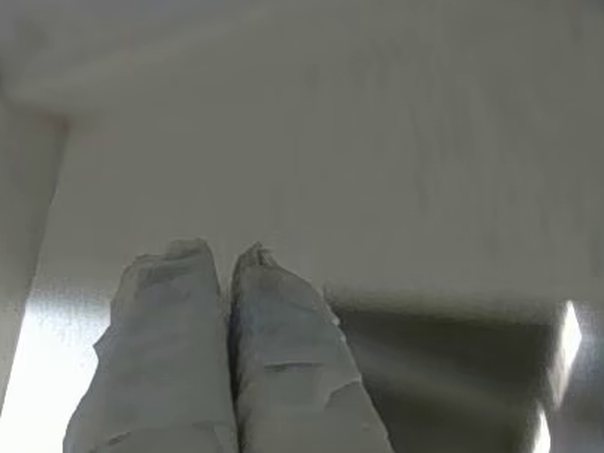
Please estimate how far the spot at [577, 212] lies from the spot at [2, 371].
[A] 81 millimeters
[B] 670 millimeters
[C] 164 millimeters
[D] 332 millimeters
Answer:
[D] 332 millimeters
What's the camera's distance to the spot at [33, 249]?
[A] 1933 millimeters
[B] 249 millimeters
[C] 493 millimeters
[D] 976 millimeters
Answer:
[C] 493 millimeters
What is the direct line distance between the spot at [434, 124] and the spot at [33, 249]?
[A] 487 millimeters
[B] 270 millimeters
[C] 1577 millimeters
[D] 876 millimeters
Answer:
[B] 270 millimeters
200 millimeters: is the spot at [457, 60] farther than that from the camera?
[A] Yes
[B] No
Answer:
[A] Yes
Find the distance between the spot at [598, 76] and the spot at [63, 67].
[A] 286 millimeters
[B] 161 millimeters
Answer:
[A] 286 millimeters
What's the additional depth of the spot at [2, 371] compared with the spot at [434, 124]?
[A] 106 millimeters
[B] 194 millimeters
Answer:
[B] 194 millimeters
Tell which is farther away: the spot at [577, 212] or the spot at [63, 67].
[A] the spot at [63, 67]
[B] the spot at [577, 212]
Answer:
[A] the spot at [63, 67]
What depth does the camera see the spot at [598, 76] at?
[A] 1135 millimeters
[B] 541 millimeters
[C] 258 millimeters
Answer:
[C] 258 millimeters
